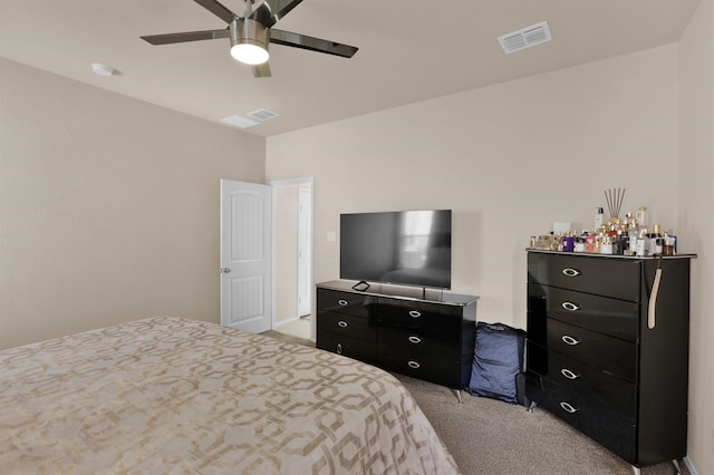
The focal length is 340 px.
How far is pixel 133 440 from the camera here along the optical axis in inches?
42.5

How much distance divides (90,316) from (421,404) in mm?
3143

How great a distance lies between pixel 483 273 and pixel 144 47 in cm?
329

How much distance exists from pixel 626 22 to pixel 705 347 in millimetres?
1982

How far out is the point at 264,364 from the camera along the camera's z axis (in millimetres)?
1693

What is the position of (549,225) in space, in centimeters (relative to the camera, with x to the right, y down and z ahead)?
(159, -10, 281)

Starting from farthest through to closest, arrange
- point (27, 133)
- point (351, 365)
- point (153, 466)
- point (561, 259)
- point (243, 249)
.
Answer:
1. point (243, 249)
2. point (27, 133)
3. point (561, 259)
4. point (351, 365)
5. point (153, 466)

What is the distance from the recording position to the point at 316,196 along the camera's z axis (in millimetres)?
4320

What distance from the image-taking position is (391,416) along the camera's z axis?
1.42m

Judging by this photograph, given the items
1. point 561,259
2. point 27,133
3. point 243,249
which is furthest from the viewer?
point 243,249

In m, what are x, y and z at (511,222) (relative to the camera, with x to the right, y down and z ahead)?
(1.36, -0.13, 2.99)

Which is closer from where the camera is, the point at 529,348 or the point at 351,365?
the point at 351,365

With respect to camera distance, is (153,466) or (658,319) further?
(658,319)

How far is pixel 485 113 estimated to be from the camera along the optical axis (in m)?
3.12

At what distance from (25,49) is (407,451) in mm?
3729

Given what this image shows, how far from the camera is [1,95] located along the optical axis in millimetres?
2705

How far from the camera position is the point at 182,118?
3.93 m

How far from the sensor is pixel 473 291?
319 centimetres

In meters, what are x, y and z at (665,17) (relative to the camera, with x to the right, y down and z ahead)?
(1.90, -1.35, 2.09)

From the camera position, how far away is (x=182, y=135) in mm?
3936

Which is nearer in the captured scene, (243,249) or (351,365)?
(351,365)

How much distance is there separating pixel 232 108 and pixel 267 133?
95cm

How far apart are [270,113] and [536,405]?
381cm
